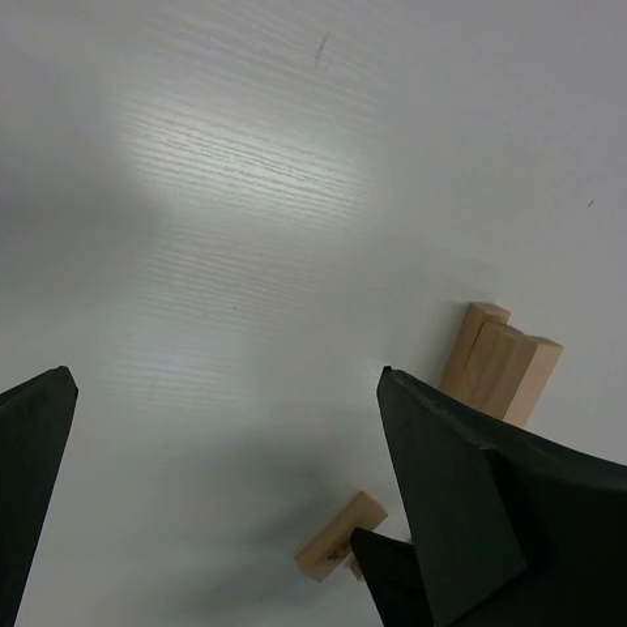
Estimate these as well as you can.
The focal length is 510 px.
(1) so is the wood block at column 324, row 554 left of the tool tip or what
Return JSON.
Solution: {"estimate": false}
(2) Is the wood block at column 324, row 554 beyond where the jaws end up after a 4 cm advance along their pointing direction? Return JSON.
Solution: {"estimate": false}
